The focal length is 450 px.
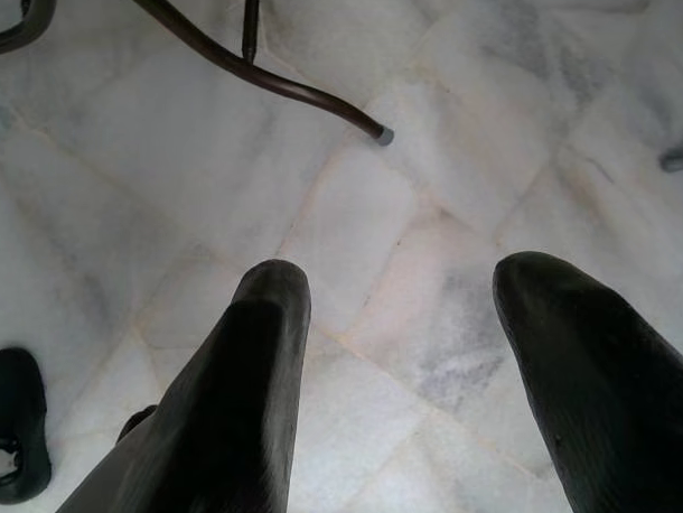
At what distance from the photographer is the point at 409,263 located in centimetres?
67.9

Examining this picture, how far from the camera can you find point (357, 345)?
663 millimetres

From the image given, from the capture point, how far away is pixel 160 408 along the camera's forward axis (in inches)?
2.47

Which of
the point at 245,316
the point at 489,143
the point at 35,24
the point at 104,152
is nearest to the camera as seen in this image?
the point at 245,316

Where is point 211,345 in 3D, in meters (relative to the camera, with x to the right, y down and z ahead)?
(-0.020, 0.014, 0.069)

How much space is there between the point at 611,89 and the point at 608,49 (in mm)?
73

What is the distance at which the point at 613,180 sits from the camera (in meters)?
0.738

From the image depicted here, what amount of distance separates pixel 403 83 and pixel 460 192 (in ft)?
0.622

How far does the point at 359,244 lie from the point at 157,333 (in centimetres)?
31.4

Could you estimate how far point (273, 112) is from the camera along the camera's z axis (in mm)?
668

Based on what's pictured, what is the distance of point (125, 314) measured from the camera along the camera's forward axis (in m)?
0.627

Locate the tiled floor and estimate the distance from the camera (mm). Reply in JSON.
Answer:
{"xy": [347, 186], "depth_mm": 675}

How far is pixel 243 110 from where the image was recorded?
2.176ft

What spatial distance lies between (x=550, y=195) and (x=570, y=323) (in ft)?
2.349

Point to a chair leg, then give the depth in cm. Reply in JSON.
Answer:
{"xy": [280, 82], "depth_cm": 54.0}

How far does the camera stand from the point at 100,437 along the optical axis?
61.5 centimetres

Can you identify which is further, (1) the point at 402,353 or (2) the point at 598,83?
(2) the point at 598,83

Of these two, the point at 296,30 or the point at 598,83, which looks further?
the point at 598,83

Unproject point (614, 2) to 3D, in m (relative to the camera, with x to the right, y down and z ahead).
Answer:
(0.478, -0.445, 0.792)
